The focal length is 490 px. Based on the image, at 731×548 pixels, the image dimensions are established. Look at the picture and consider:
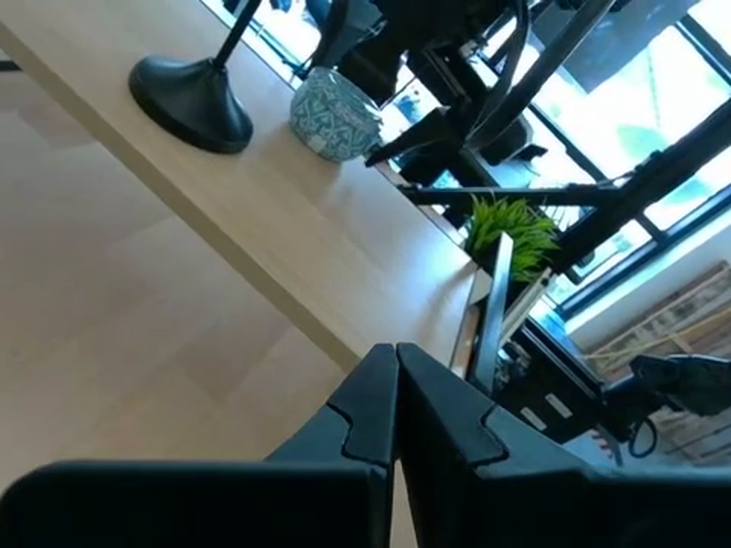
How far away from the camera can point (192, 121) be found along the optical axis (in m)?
0.24

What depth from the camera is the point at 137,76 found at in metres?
0.24

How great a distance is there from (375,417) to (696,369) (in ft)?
2.56

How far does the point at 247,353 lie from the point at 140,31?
0.23 meters

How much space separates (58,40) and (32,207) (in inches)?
6.04

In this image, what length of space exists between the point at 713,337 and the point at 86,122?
364.8cm

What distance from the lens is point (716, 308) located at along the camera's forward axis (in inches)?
118.18

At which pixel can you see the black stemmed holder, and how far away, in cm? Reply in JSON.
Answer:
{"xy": [192, 104], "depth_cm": 24.6}

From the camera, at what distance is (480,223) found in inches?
24.75

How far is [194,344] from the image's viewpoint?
0.35m

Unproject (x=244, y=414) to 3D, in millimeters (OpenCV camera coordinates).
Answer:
(-86, 100, 346)

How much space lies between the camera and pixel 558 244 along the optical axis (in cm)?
64.2

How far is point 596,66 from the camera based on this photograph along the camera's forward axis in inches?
52.18

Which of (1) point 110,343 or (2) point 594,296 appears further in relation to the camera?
(2) point 594,296

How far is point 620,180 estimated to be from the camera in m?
0.61

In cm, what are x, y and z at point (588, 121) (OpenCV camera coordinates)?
(137.6, -94.6, 309.8)

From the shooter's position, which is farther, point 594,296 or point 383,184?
point 594,296

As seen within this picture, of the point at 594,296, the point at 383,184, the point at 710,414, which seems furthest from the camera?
the point at 594,296
